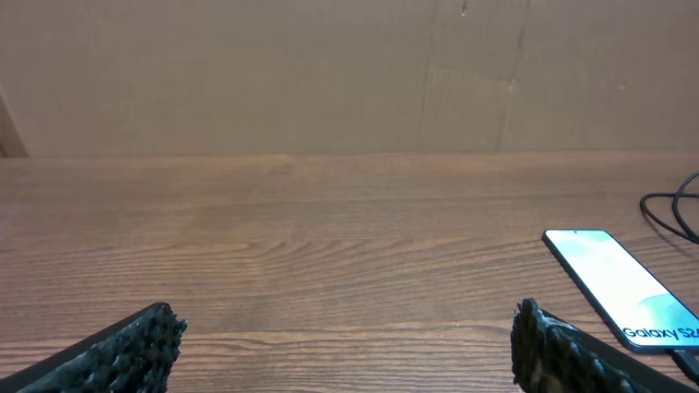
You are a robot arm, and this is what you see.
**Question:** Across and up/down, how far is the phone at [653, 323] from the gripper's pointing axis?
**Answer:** Right 256mm and down 153mm.

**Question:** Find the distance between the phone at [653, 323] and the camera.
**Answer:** 295mm.

